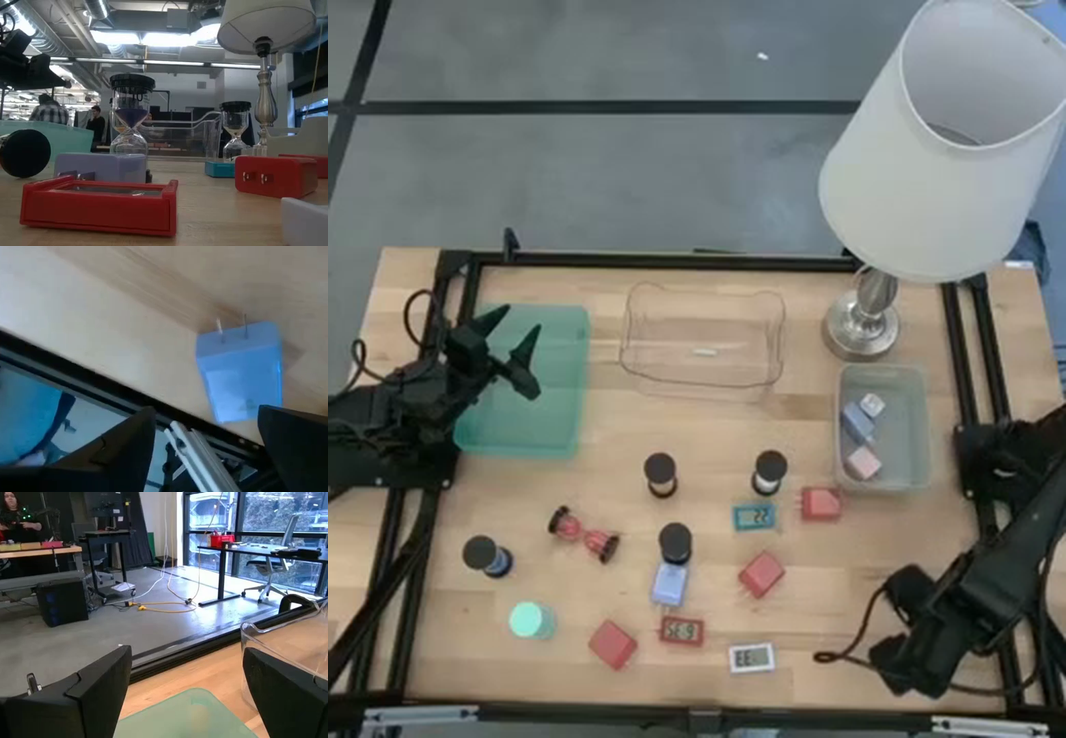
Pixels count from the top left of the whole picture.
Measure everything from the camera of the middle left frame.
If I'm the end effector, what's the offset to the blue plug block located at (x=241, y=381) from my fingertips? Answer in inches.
right: 0.8 inches, up: 0.2 inches, forward: 1.1 inches
